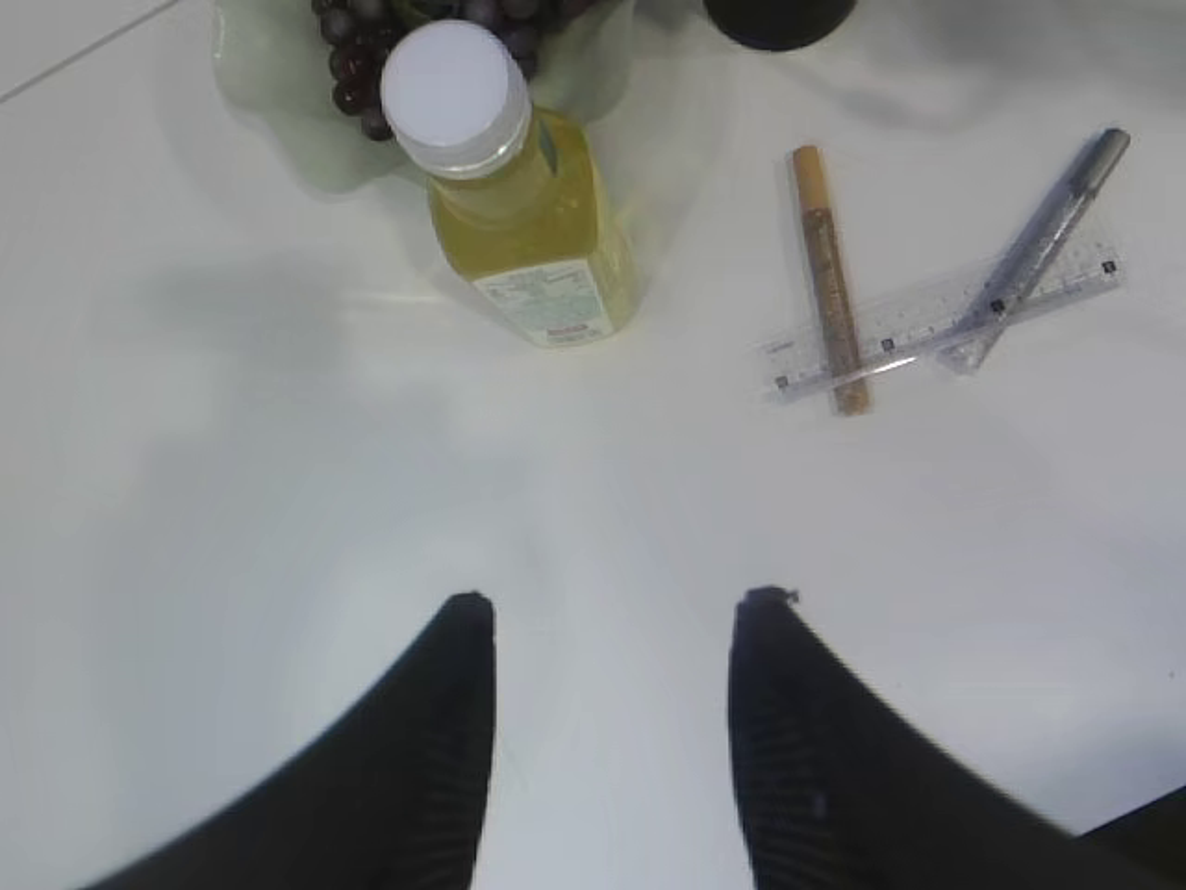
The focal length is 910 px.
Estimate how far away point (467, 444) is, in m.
0.45
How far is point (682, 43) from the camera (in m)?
0.46
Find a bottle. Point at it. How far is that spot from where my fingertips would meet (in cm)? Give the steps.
Where the fingertips would meet: at (611, 655), depth ≈ 12.0 cm
Bottle: at (525, 227), depth ≈ 30.8 cm
Ahead = object depth − fingertip depth = 30.8 − 12.0 = 18.8 cm
Right of the fingertips ≈ -2.6 cm
Down from the fingertips ≈ -9.5 cm
Total distance = √(ahead² + right² + down²) = √(18.8² + (-2.6)² + (-9.5)²) = 21.2 cm
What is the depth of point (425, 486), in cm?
44.7
